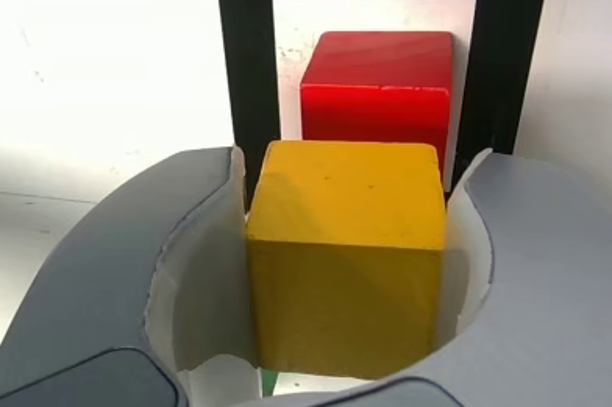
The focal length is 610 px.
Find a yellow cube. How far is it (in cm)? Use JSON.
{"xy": [345, 250], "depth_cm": 11.6}
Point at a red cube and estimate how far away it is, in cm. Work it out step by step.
Location: (378, 102)
Opposite edges: (299, 97), (450, 105)
Apparent span = √((450 − 299)² + (105 − 97)²) = 151 px
Actual span ≈ 3.9 cm
Depth = focal length × actual span / apparent span = 610 × 3.9 / 151 = 15.8 cm
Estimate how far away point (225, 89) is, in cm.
21.6
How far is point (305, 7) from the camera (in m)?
0.191
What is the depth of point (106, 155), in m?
0.250
